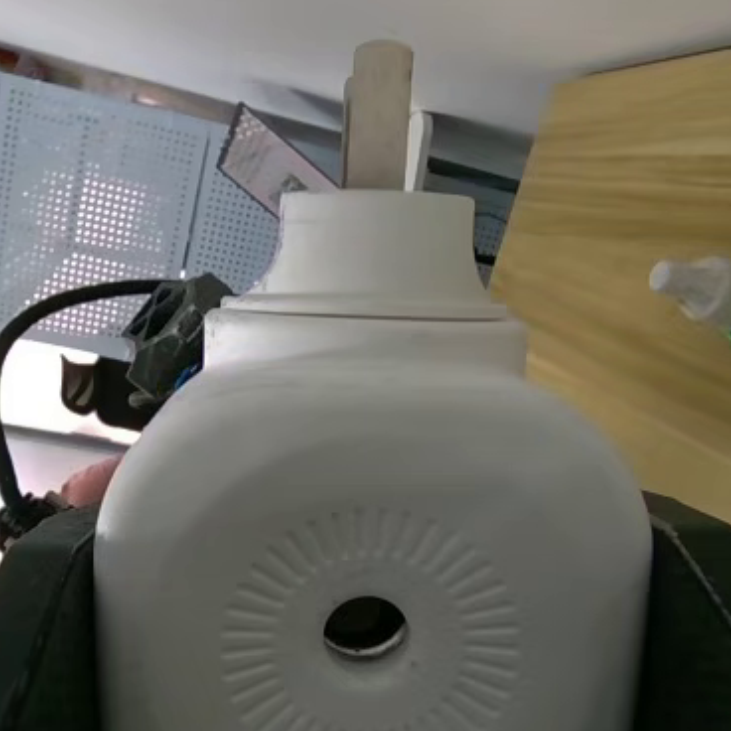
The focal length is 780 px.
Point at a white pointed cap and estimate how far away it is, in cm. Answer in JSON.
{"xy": [718, 292], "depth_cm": 31.1}
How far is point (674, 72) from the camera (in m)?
0.447
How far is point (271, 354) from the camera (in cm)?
7.9
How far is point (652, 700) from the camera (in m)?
0.078
